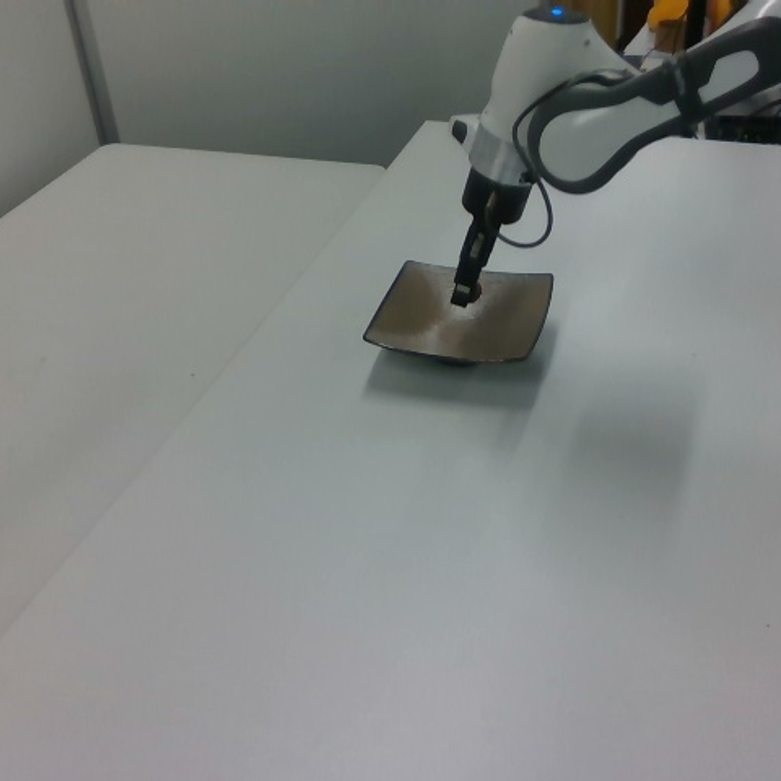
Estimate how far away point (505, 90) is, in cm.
105.2
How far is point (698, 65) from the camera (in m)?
0.893
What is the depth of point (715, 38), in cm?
89.2
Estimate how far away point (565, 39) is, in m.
1.007
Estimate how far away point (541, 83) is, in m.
1.032
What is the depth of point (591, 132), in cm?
94.4
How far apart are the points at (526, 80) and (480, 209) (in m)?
0.160
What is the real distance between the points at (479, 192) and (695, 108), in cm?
28.5
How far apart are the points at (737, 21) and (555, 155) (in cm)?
19.6
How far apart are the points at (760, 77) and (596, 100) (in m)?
0.145
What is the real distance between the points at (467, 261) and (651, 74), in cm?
31.4
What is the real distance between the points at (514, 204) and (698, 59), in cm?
28.7
